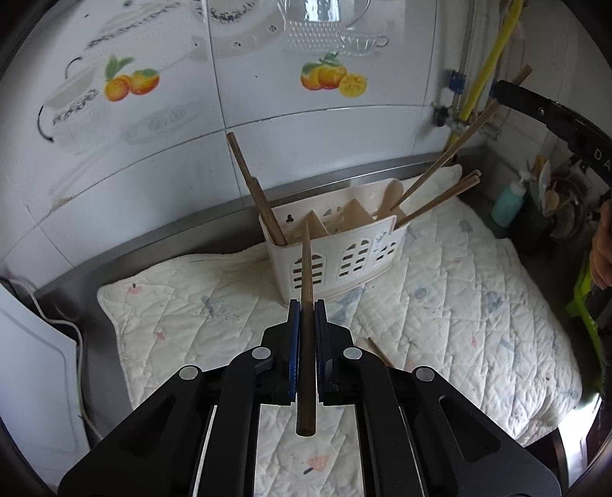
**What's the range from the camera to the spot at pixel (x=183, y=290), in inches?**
approx. 13.4 inches

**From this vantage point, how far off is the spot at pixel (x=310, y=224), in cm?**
approx. 29.1 centimetres

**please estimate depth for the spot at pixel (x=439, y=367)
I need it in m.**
approx. 0.270 metres

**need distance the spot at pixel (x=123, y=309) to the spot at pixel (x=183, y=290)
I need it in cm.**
approx. 12.7 centimetres

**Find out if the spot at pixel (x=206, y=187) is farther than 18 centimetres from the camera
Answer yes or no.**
yes

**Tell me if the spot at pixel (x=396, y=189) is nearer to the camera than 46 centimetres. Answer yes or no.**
yes

